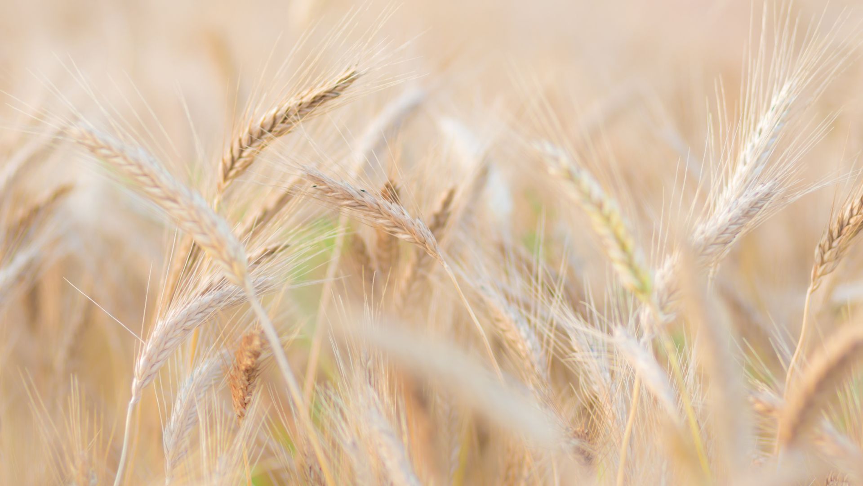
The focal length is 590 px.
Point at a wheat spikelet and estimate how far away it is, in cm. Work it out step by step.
Location: (170, 199)
Edge pixels: (78, 124), (246, 266)
Size in the image = √((246 - 78)² + (266 - 124)²) = 220 px
Actual size ≈ 9.0 cm
Distance from the camera = focal length × actual size / size in the image = 590 × 9.0 / 220 = 24.1 cm
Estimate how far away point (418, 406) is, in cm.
35.4
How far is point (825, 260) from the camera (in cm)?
27.3
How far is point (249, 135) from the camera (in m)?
0.301
